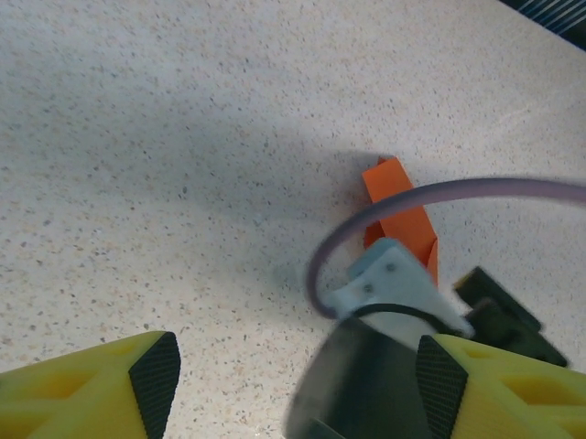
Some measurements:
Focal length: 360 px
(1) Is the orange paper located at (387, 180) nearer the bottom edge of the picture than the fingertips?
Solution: no
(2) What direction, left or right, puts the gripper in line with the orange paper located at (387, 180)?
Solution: right
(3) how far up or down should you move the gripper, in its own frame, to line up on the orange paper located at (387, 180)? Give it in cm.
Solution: down 5.4
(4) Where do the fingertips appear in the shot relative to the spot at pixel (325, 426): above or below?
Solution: above
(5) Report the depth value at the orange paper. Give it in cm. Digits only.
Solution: 35.5
